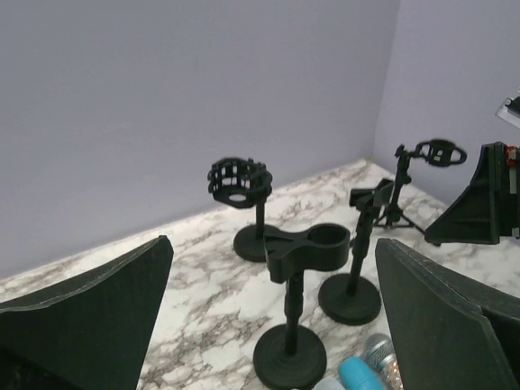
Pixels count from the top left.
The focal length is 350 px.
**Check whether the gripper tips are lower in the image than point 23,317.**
no

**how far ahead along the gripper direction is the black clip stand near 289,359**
7.2 cm

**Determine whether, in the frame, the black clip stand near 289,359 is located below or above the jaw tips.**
below

